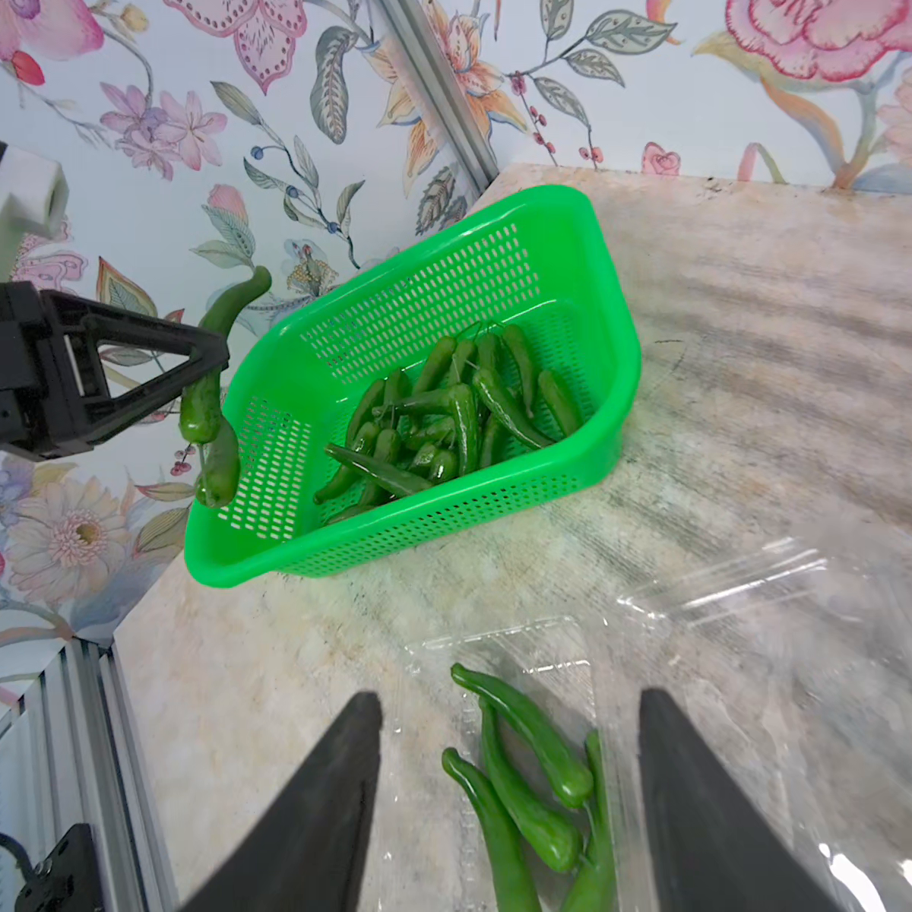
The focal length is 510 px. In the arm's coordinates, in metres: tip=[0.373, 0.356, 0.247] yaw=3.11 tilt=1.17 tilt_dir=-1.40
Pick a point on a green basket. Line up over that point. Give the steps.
Green basket: pixel (521, 267)
Spot straight below the gripper: (701, 816)
Gap right in the picture ≈ -0.067 m
Gap up in the picture ≈ 0.391 m
Picture right, in the arm's axes = (cos(yaw), sin(yaw)) = (cos(3.11), sin(3.11)) = (-1.000, 0.032)
Picture up, in the arm's axes = (-sin(yaw), cos(yaw)) = (-0.032, -1.000)
Move = gap right × picture right + gap up × picture up = -0.067 × (-1.000, 0.032) + 0.391 × (-0.032, -1.000) = (0.054, -0.393) m
Target = tip + move = (0.373, 0.356) + (0.054, -0.393) = (0.427, -0.037) m
Distance to move = √(0.054² + (-0.393)²) = 0.397 m
Lined up to begin with (within 0.02 m)? 0.397 ≥ 0.02, so no
